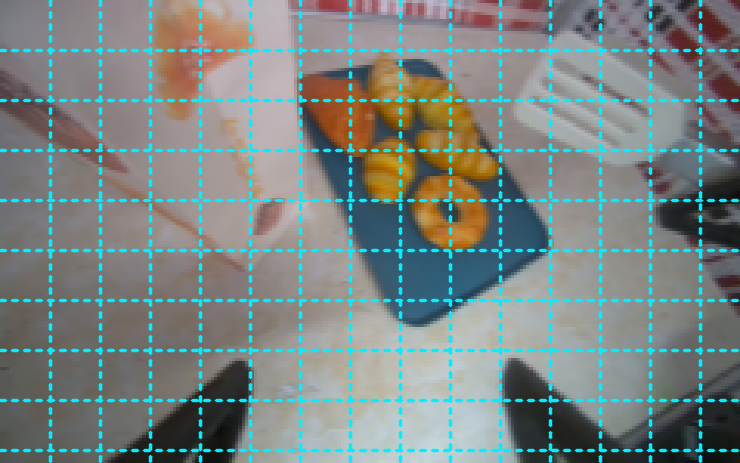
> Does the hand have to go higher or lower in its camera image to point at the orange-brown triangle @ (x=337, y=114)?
up
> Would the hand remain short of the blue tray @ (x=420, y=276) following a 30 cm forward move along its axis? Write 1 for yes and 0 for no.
0
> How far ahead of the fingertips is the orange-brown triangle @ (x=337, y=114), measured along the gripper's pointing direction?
30.8 cm
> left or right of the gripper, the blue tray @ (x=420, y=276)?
right
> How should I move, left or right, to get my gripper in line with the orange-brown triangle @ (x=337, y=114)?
left
